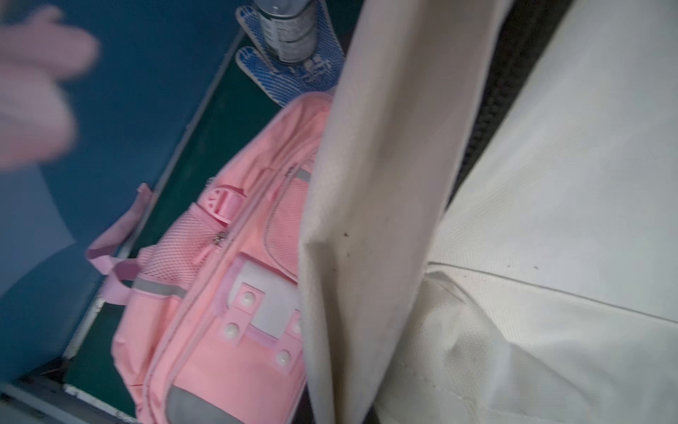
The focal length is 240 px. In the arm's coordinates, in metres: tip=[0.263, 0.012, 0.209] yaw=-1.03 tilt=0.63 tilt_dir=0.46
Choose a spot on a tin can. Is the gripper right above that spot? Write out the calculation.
Tin can: at (288, 19)
Going straight down, the gripper lands at: (328, 298)
Offset right in the picture ≈ -0.046 m
Offset up in the picture ≈ 0.283 m
Picture right, in the arm's axes = (cos(yaw), sin(yaw)) = (cos(-1.03), sin(-1.03)) = (0.515, -0.857)
Picture up, in the arm's axes = (-sin(yaw), cos(yaw)) = (0.857, 0.515)
Move = offset right × picture right + offset up × picture up = -0.046 × (0.515, -0.857) + 0.283 × (0.857, 0.515) = (0.219, 0.185) m
New position = tip + move = (0.263, 0.012) + (0.219, 0.185) = (0.482, 0.197) m
Distance to move = √(0.219² + 0.185²) = 0.287 m
Lined up (within 0.02 m)? 0.287 ≥ 0.02, so no
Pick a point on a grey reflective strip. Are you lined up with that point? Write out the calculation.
Grey reflective strip: at (154, 287)
Going straight down, the gripper lands at: (328, 298)
Offset right in the picture ≈ -0.169 m
Offset up in the picture ≈ 0.012 m
Picture right, in the arm's axes = (cos(yaw), sin(yaw)) = (cos(-1.03), sin(-1.03)) = (0.515, -0.857)
Picture up, in the arm's axes = (-sin(yaw), cos(yaw)) = (0.857, 0.515)
Move = offset right × picture right + offset up × picture up = -0.169 × (0.515, -0.857) + 0.012 × (0.857, 0.515) = (-0.077, 0.151) m
New position = tip + move = (0.263, 0.012) + (-0.077, 0.151) = (0.186, 0.163) m
Distance to move = √((-0.077)² + 0.151²) = 0.169 m
Lined up (within 0.02 m)? 0.169 ≥ 0.02, so no
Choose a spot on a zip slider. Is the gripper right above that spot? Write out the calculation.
Zip slider: at (213, 246)
Going straight down, the gripper lands at: (328, 298)
Offset right in the picture ≈ -0.118 m
Offset up in the picture ≈ 0.049 m
Picture right, in the arm's axes = (cos(yaw), sin(yaw)) = (cos(-1.03), sin(-1.03)) = (0.515, -0.857)
Picture up, in the arm's axes = (-sin(yaw), cos(yaw)) = (0.857, 0.515)
Move = offset right × picture right + offset up × picture up = -0.118 × (0.515, -0.857) + 0.049 × (0.857, 0.515) = (-0.019, 0.126) m
New position = tip + move = (0.263, 0.012) + (-0.019, 0.126) = (0.244, 0.138) m
Distance to move = √((-0.019)² + 0.126²) = 0.127 m
Lined up (within 0.02 m)? 0.127 ≥ 0.02, so no
